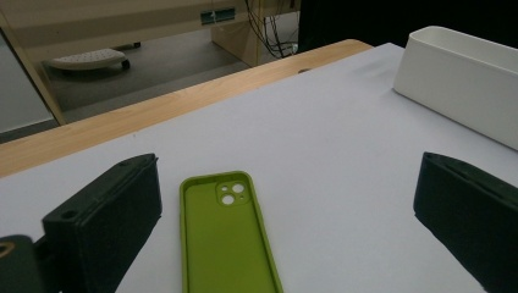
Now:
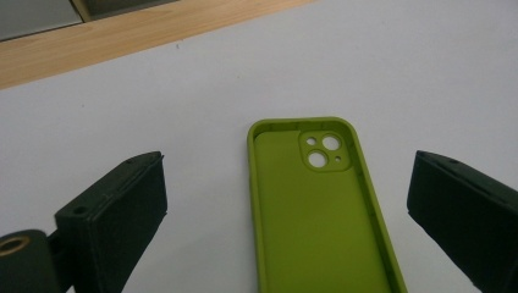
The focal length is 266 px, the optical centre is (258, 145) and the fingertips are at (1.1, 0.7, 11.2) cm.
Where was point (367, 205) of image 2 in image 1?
[258, 227]
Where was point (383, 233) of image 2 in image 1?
[267, 250]
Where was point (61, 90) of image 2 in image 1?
[47, 174]
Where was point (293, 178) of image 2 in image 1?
[211, 213]
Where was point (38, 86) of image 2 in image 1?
[29, 172]
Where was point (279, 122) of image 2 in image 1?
[201, 178]
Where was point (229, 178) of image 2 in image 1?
[166, 221]
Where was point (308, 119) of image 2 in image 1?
[221, 173]
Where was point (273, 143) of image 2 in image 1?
[197, 192]
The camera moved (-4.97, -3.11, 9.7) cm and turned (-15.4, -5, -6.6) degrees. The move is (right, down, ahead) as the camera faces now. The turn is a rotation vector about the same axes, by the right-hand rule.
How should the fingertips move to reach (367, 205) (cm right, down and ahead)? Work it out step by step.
Same point in image 1: (258, 227)
Lens distortion: small
Without the rotation = (258, 227) rotated by (15.4, 5, 6.6) degrees = (276, 154)
Disparity in x = 276 − 367 = -91 px
Pixels from centre = 276 − 258 = 18 px
Depth = (focal length × move right − pixels from centre × move ahead) ÷ disparity = (266 × (-4.97) − 18 × 9.7) ÷ (-91) = (-1322.02 − 174.6) ÷ (-91) = -1496.62 ÷ (-91) = 16.4 cm
Right of the camera = (x − centre x) × depth ÷ focal length = (367 − 258) × 16.4 ÷ 266 = 6.7 cm
Down from the camera = (y − centre y) × depth ÷ focal length = (205 − 145) × 16.4 ÷ 266 = 3.7 cm
From the fingertips = (right, down, depth) − fingertips = (6.7, 3.7, 16.4) − (1.1, 0.7, 11.2) = (5.6, 3.0, 5.2) cm
Between the fingers? no
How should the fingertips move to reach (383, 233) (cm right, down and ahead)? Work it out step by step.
Same point in image 1: (267, 250)
Lens distortion: small
Without the rotation = (267, 250) rotated by (15.4, 5, 6.6) degrees = (282, 176)
Disparity in x = 282 − 383 = -101 px
Pixels from centre = 282 − 258 = 24 px
Depth = (focal length × move right − pixels from centre × move ahead) ÷ disparity = (266 × (-4.97) − 24 × 9.7) ÷ (-101) = (-1322.02 − 232.8) ÷ (-101) = -1554.82 ÷ (-101) = 15.4 cm
Right of the camera = (x − centre x) × depth ÷ focal length = (383 − 258) × 15.4 ÷ 266 = 7.2 cm
Down from the camera = (y − centre y) × depth ÷ focal length = (233 − 145) × 15.4 ÷ 266 = 5.1 cm
From the fingertips = (right, down, depth) − fingertips = (7.2, 5.1, 15.4) − (1.1, 0.7, 11.2) = (6.1, 4.4, 4.2) cm
Between the fingers? no
